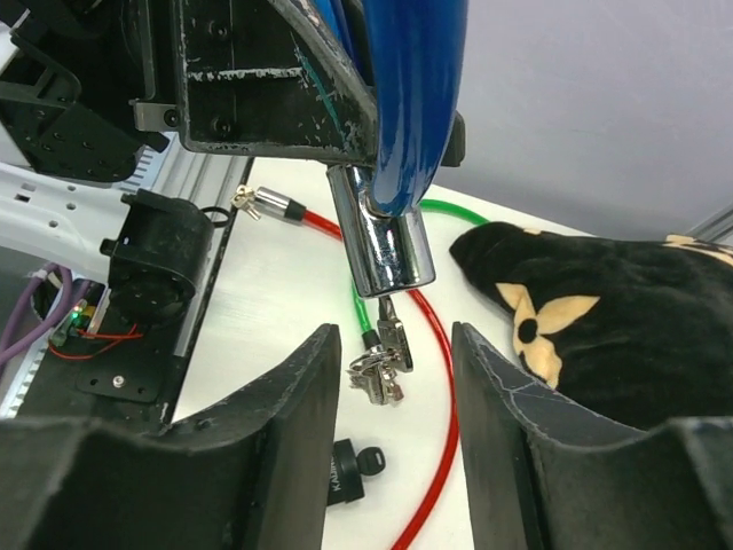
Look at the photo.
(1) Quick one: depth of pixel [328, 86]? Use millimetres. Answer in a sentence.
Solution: In this image, the depth of pixel [328, 86] is roughly 132 mm.
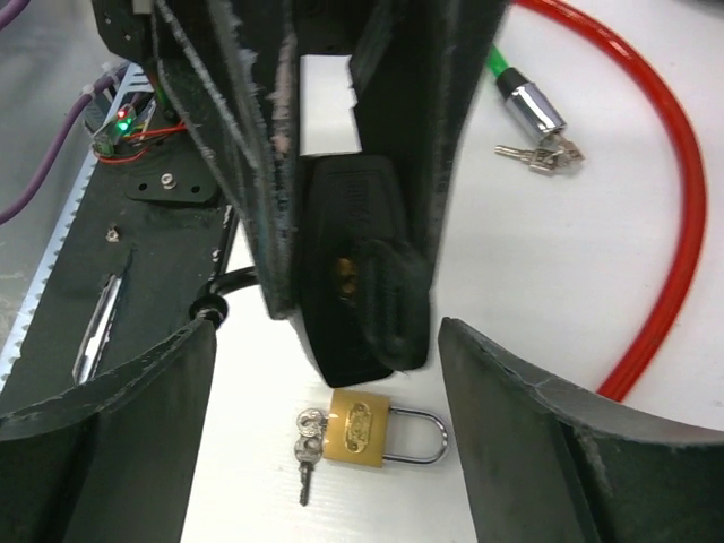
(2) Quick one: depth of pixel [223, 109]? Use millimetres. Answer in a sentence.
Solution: In this image, the depth of pixel [223, 109] is roughly 110 mm.
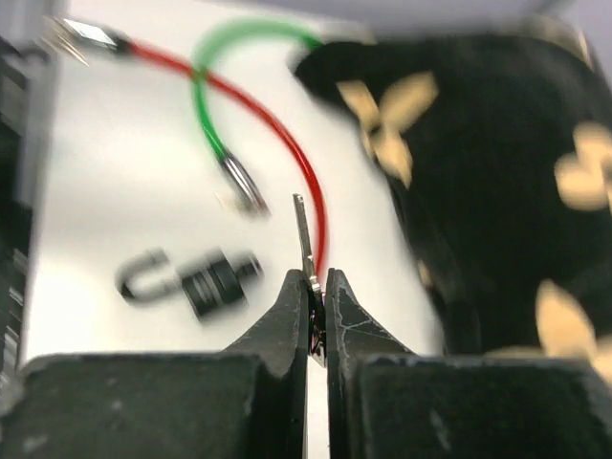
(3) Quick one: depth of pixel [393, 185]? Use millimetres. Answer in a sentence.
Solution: In this image, the depth of pixel [393, 185] is roughly 525 mm.
